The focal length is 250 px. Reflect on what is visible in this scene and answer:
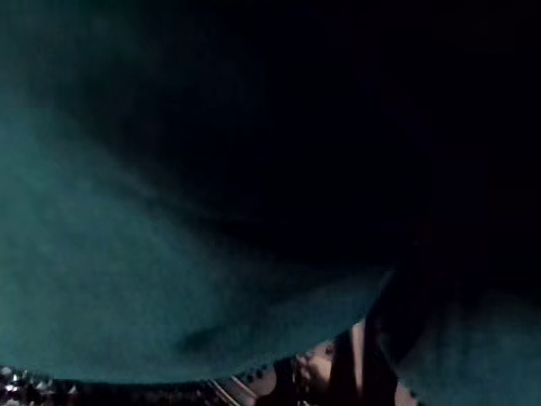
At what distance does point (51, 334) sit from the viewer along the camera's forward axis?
0.05 meters

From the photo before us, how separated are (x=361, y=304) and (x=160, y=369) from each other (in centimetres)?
5.4

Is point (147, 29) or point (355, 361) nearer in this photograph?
point (147, 29)

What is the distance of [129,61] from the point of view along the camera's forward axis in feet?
0.14

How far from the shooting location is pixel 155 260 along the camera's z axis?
53 millimetres

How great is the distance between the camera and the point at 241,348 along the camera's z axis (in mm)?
64

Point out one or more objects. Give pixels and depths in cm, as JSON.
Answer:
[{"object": "crumpled teal cloth", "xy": [128, 288], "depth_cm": 5.3}]

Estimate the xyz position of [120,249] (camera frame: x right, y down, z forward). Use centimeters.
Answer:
(-3.1, 0.8, 5.1)

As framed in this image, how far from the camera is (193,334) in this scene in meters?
0.06

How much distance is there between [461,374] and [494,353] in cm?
1.6

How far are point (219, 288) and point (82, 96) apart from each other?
42 millimetres

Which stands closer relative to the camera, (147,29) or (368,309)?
(147,29)

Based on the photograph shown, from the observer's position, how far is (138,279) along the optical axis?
0.05m

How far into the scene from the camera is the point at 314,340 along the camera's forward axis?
7.0 cm

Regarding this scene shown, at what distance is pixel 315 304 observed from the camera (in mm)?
65

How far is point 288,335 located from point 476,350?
56 millimetres

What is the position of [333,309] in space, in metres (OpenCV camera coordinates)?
(0.015, 0.026, 0.067)

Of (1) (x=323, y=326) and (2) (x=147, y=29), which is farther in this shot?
(1) (x=323, y=326)
